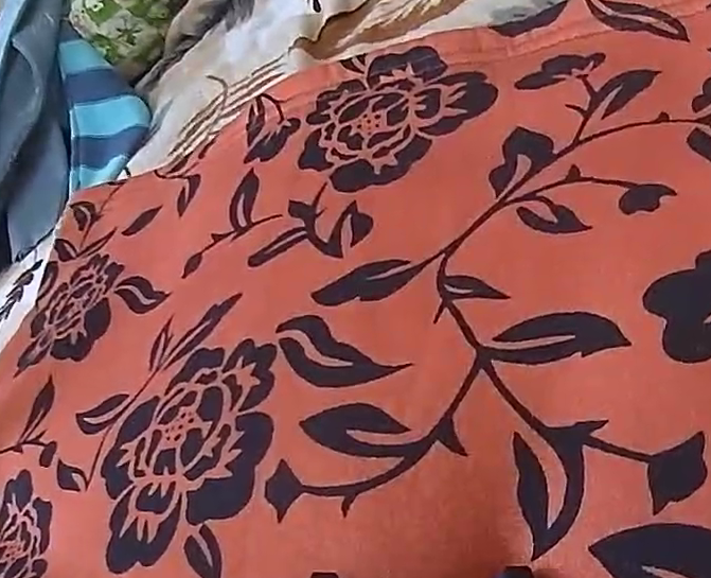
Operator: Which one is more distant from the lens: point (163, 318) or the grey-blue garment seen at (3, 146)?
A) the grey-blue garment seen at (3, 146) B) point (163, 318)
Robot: A
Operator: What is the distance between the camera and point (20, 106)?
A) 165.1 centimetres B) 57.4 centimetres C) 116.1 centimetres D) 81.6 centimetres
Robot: B
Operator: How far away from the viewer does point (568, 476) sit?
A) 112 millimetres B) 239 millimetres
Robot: A
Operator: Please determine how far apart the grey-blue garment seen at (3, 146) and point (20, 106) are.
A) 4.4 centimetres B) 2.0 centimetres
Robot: A
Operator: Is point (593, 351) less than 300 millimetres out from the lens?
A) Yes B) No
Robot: A
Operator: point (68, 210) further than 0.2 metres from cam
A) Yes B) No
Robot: A
